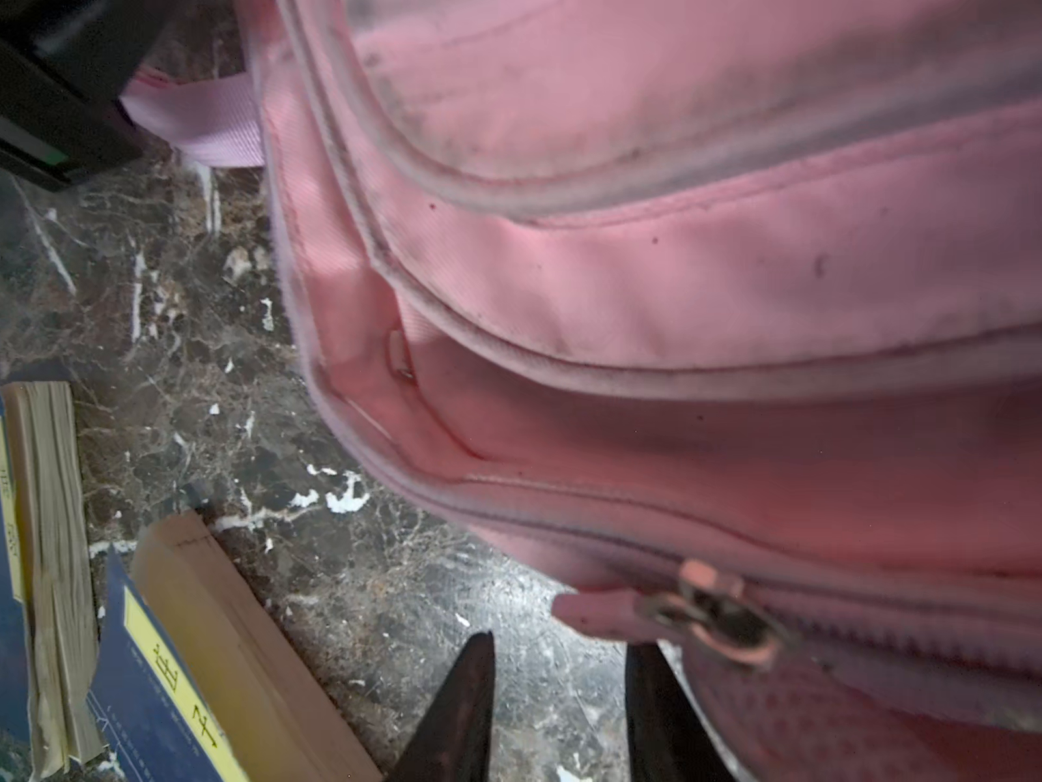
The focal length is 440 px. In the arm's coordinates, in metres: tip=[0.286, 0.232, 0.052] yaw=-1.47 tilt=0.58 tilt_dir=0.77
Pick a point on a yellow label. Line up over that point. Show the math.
Yellow label: at (202, 726)
Going straight down, the gripper lands at: (602, 581)
Offset right in the picture ≈ -0.157 m
Offset up in the picture ≈ -0.068 m
Picture right, in the arm's axes = (cos(yaw), sin(yaw)) = (cos(-1.47), sin(-1.47)) = (0.101, -0.995)
Picture up, in the arm's axes = (-sin(yaw), cos(yaw)) = (0.995, 0.101)
Move = offset right · picture right + offset up · picture up = -0.157 · (0.101, -0.995) + (-0.068) · (0.995, 0.101) = (-0.084, 0.149) m
New position = tip + move = (0.286, 0.232) + (-0.084, 0.149) = (0.202, 0.381) m
Distance to move = √((-0.084)² + 0.149²) = 0.171 m
Lined up to begin with (within 0.02 m)? 0.171 ≥ 0.02, so no
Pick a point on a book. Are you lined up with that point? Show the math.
Book: at (37, 405)
Going straight down, the gripper lands at: (602, 581)
Offset right in the picture ≈ -0.289 m
Offset up in the picture ≈ 0.050 m
Picture right, in the arm's axes = (cos(yaw), sin(yaw)) = (cos(-1.47), sin(-1.47)) = (0.101, -0.995)
Picture up, in the arm's axes = (-sin(yaw), cos(yaw)) = (0.995, 0.101)
Move = offset right · picture right + offset up · picture up = -0.289 · (0.101, -0.995) + 0.050 · (0.995, 0.101) = (0.021, 0.293) m
New position = tip + move = (0.286, 0.232) + (0.021, 0.293) = (0.307, 0.525) m
Distance to move = √(0.021² + 0.293²) = 0.294 m
Lined up (within 0.02 m)? 0.294 ≥ 0.02, so no
